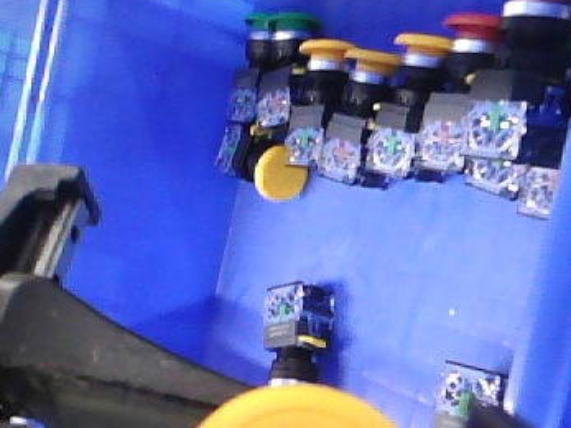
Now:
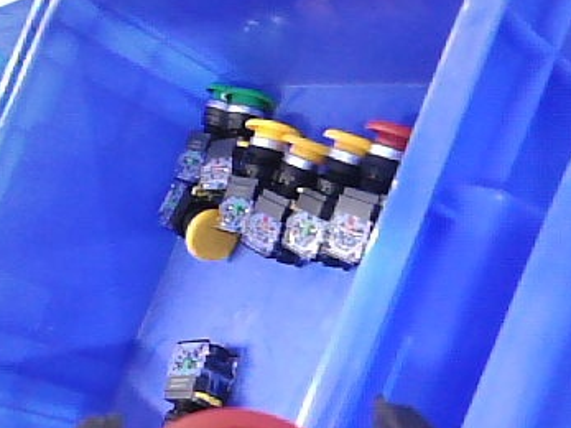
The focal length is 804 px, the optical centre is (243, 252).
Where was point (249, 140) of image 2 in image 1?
[305, 66]
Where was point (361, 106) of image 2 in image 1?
[424, 5]
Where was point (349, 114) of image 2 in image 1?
[413, 16]
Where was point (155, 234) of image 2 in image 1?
[217, 183]
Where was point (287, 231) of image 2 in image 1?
[369, 153]
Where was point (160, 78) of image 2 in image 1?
[194, 18]
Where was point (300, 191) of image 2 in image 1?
[377, 108]
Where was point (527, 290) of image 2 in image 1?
out of view
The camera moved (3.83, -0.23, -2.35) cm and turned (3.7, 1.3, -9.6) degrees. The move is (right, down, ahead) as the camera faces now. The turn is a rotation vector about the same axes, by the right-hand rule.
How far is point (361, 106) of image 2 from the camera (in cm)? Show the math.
In image 1: (424, 5)
Lens distortion: small
Corrected for the turn = (424, 5) rotated by (-3.7, -1.3, 9.6) degrees = (436, 93)
Parallax in x = 436 - 361 = 75 px
Pixels from centre = 436 - 243 = 193 px
Depth = (focal length * move right - pixels from centre * move ahead) / parallax = (804 * 3.83 - 193 * (-2.35)) / 75 = (3079.32 - (-453.55)) / 75 = 3532.87 / 75 = 47.1 cm
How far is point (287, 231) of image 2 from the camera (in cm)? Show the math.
In image 1: (369, 153)
Lens distortion: small
Corrected for the turn = (369, 153) rotated by (-3.7, -1.3, 9.6) degrees = (360, 226)
Parallax in x = 360 - 287 = 73 px
Pixels from centre = 360 - 243 = 117 px
Depth = (focal length * move right - pixels from centre * move ahead) / parallax = (804 * 3.83 - 117 * (-2.35)) / 73 = (3079.32 - (-274.95)) / 73 = 3354.27 / 73 = 45.9 cm
